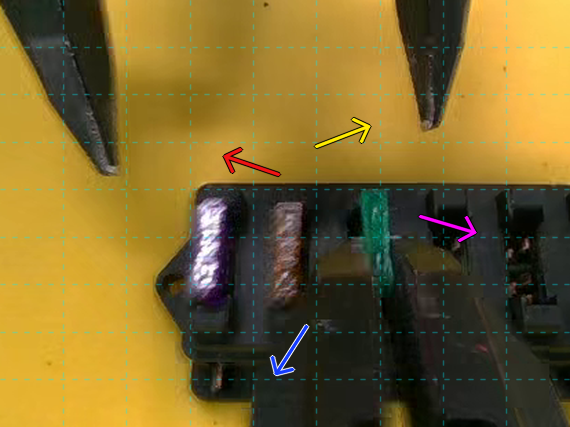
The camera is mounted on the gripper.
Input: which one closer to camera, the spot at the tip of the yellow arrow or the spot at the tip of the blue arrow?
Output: the spot at the tip of the blue arrow
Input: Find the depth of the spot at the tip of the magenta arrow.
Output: 11.4 cm
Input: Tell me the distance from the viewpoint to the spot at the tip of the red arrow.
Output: 15.0 cm
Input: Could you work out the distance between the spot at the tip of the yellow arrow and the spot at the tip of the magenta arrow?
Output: 5.1 cm
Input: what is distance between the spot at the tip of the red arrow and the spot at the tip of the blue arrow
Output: 9.5 cm
